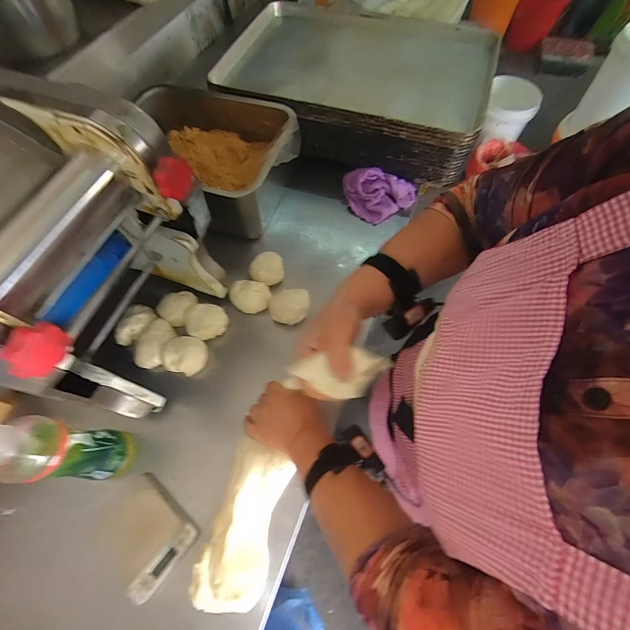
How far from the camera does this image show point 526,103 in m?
1.656

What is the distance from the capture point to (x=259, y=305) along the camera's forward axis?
1.966 feet

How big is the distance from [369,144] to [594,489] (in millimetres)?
720

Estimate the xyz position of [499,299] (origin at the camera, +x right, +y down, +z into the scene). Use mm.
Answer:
(153, -13, 265)

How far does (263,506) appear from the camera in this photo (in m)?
0.441

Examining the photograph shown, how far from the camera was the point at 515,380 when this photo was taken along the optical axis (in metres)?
0.225

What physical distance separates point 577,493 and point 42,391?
1.394 feet

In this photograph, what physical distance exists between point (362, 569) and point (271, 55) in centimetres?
105.5

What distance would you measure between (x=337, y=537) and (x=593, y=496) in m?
0.232

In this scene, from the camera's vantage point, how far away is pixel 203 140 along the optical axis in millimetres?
668

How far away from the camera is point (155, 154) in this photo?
0.341 m

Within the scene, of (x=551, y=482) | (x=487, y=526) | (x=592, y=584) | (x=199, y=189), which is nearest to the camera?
(x=592, y=584)

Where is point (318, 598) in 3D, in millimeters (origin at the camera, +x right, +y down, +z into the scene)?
(12, 922, 1040)

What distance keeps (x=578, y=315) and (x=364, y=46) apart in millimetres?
930

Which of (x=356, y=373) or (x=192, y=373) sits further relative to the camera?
(x=192, y=373)

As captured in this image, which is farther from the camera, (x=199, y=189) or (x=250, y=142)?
(x=250, y=142)

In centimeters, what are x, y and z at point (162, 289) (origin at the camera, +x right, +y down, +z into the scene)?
(-33.4, -5.6, 70.3)

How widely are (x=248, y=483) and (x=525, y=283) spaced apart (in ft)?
1.340

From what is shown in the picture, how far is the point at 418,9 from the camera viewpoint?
1.115 metres

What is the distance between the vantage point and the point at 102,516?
1.580ft

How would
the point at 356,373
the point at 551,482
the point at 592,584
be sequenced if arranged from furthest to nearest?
the point at 356,373 > the point at 551,482 > the point at 592,584

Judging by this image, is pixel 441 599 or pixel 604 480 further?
pixel 441 599

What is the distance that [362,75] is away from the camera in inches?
34.22
